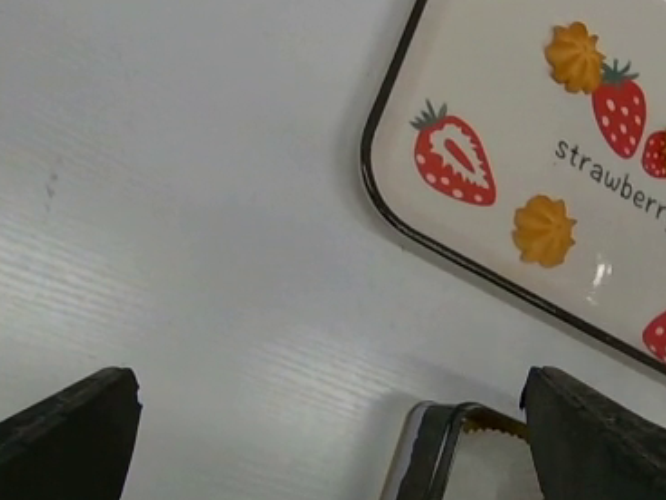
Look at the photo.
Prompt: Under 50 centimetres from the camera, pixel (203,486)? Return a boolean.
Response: true

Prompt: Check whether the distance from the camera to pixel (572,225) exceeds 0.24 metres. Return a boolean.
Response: true

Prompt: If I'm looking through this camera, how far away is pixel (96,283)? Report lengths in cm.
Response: Approximately 33.5 centimetres.

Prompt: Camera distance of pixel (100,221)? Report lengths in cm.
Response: Maybe 33.9 centimetres.

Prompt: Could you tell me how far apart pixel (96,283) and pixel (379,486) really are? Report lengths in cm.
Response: Somewhere around 17.8 centimetres.

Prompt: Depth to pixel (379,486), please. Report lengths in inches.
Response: That's 14.6 inches.

